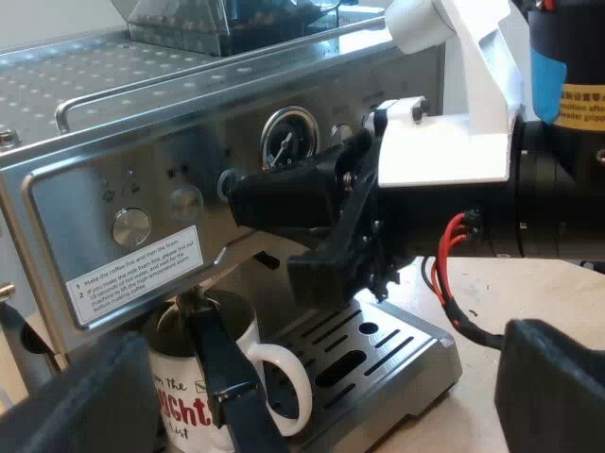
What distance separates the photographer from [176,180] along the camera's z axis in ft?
0.919

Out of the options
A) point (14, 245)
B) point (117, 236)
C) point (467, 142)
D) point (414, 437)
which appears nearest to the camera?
point (467, 142)

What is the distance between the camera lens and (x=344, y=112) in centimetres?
34.7

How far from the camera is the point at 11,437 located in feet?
0.253

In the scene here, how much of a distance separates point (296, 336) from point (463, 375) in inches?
6.52

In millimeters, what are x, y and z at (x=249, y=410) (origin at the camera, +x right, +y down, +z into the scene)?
(-29, 80, 271)

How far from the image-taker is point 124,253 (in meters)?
0.273

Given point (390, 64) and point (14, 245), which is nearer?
point (14, 245)

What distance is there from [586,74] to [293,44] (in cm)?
19.4

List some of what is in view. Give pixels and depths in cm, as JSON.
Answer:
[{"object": "bean hopper", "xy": [189, 24], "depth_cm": 37.5}, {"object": "espresso machine", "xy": [161, 132], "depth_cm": 26.6}, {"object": "white mug", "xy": [180, 406], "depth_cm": 39.5}]

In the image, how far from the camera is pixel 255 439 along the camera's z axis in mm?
257

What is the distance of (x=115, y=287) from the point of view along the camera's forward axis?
0.904 ft

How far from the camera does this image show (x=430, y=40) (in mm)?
228

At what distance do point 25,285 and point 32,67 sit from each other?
17.9cm

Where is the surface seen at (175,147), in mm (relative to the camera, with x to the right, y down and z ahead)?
(-64, -45, 274)

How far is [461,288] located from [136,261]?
0.479 meters

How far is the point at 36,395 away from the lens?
8.9cm

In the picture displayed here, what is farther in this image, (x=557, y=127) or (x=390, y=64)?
(x=390, y=64)
